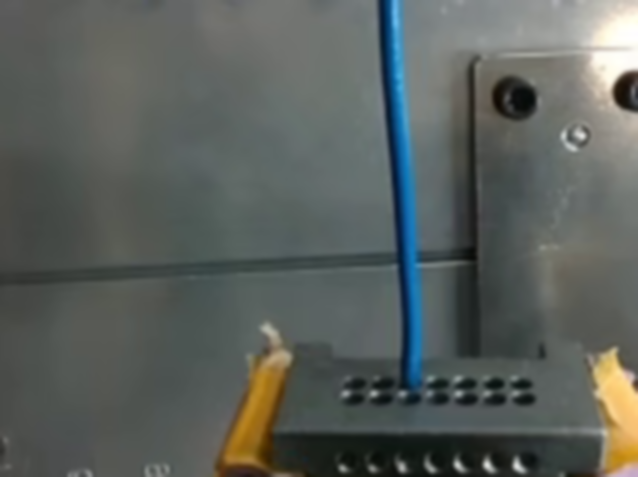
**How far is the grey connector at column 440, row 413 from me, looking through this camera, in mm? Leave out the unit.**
110

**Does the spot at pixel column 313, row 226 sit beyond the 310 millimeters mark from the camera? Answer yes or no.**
No.

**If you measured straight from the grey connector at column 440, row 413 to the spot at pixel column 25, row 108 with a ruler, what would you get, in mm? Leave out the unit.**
148

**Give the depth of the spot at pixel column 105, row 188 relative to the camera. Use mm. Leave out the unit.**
225

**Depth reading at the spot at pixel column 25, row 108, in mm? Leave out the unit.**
221

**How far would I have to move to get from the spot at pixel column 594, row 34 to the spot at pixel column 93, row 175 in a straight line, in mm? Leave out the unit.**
126

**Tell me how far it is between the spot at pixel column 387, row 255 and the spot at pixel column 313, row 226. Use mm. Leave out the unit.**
20

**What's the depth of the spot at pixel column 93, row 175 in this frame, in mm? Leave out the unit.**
224

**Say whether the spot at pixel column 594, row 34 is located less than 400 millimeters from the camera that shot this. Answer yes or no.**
Yes.

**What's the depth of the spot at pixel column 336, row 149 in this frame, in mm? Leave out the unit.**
221

